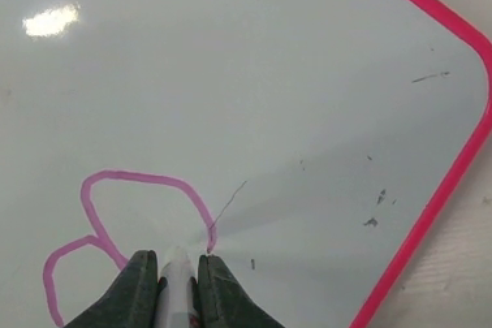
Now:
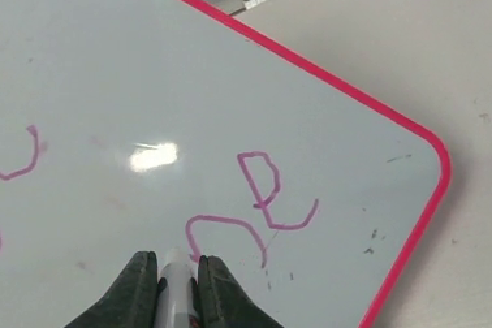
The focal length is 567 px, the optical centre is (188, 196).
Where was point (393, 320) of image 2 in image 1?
[393, 312]
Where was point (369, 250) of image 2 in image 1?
[371, 221]
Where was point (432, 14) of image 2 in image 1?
out of view
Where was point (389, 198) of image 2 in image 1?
[409, 140]
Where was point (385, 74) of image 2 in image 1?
out of view
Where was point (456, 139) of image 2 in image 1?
out of view
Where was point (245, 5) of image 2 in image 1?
out of view
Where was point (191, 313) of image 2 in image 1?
on the gripper
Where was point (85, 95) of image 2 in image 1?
out of view
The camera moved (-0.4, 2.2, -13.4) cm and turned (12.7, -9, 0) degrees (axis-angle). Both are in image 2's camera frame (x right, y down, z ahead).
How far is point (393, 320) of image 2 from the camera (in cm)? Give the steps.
Same point in image 1: (393, 312)
Lens distortion: small
Corrected for the turn = (393, 312) rotated by (-12.7, 9, 0) degrees = (522, 467)
Disparity in y = 467 - 320 = 147 px
Pixels from centre = 467 - 196 = 271 px
Depth = (focal length * move down - pixels from centre * move ahead) / disparity = (567 * 2.2 - 271 * (-13.4)) / 147 = (1247.4 - (-3631.4)) / 147 = 4878.8 / 147 = 33.2 cm
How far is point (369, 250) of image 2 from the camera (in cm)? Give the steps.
Same point in image 1: (371, 221)
Lens distortion: small
Corrected for the turn = (371, 221) rotated by (-12.7, 9, 0) degrees = (485, 357)
Disparity in x = 485 - 369 = 116 px
Pixels from centre = 485 - 188 = 297 px
Depth = (focal length * move right - pixels from centre * move ahead) / disparity = (567 * (-0.4) - 297 * (-13.4)) / 116 = (-226.8 - (-3979.8)) / 116 = 3753 / 116 = 32.4 cm
